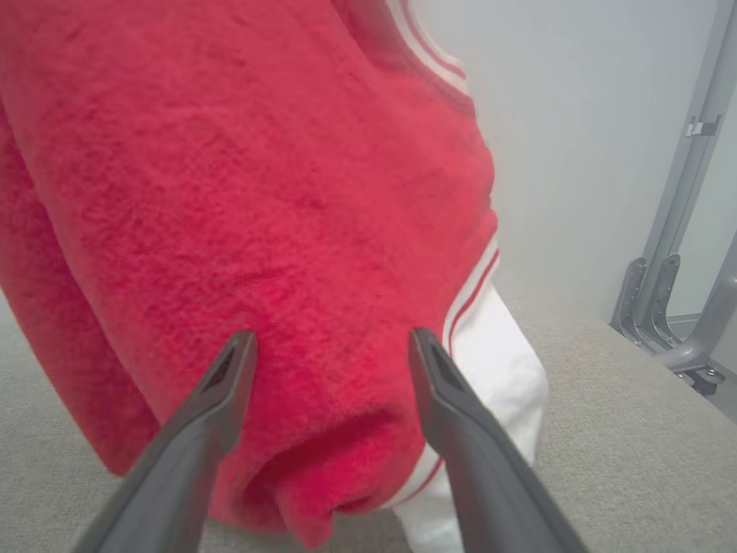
[INFO] camera depth of the surface at (558, 92) (cm): 68.5
[INFO] camera depth of the surface at (617, 508) (cm): 20.3
[INFO] point-to-point distance the surface at (540, 138)–the surface at (687, 39) (cm): 27.2
[INFO] depth order the surface at (540, 138) vs the surface at (658, 386) - farther: surface at (540, 138)
[INFO] camera range to the surface at (1, 408) (cm): 25.2
[INFO] proximity winner the surface at (687, 39) vs the surface at (556, 352): surface at (556, 352)
